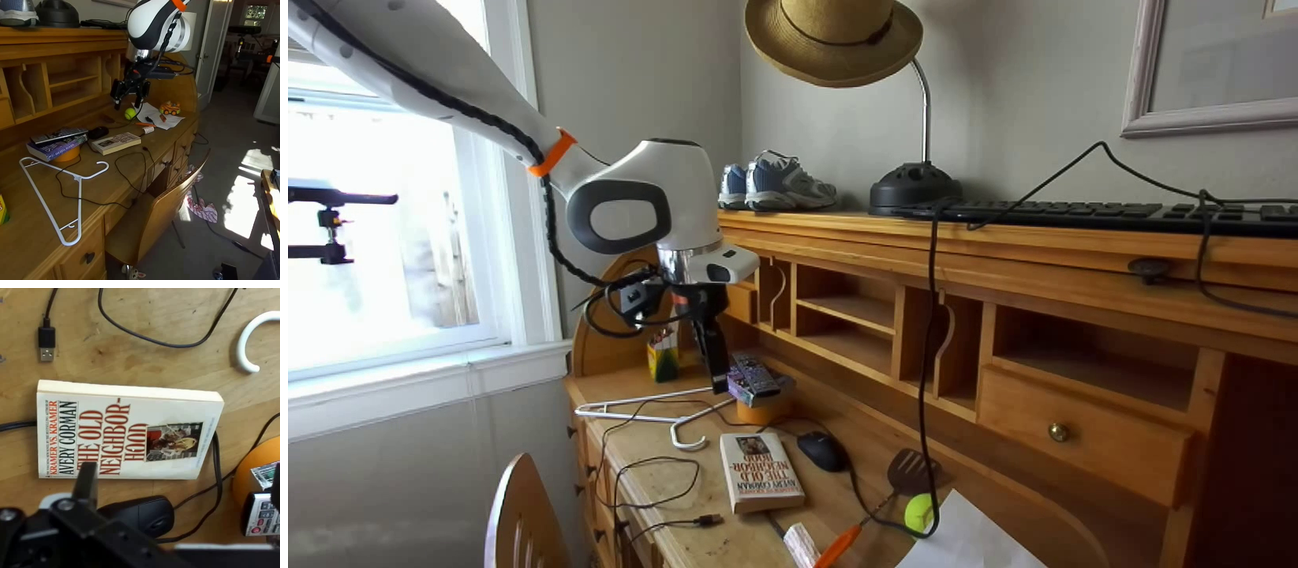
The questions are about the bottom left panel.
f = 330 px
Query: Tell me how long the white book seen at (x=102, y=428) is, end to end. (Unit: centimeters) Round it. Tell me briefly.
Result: 18 centimeters, roughly.
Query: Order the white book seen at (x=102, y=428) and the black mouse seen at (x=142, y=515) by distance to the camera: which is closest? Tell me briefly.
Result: The white book is nearer.
